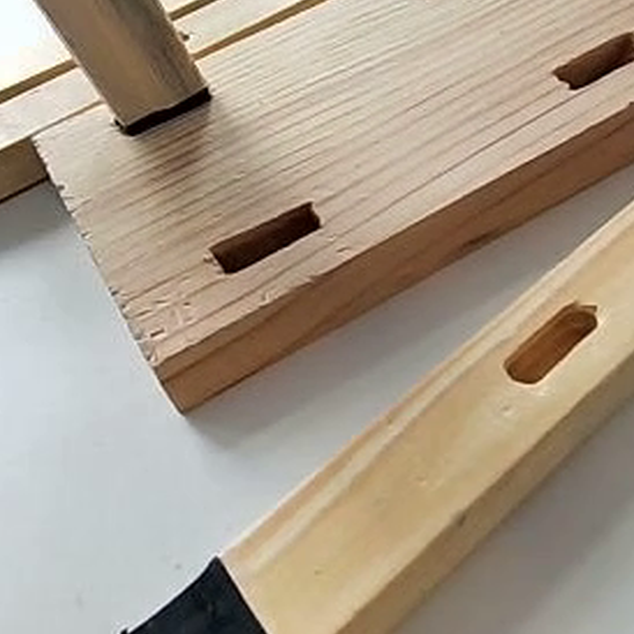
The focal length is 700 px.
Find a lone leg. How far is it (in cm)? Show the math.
Pixel: (517, 401)
Edges: (423, 379), (522, 495)
Size in pixels = √((522 - 423)² + (495 - 379)²) = 153 px
Real size ≈ 3.6 cm
Distance = focal length × real size / size in pixels = 700 × 3.6 / 153 = 16.5 cm
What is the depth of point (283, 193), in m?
0.222
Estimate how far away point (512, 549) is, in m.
0.170
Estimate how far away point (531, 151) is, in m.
0.215
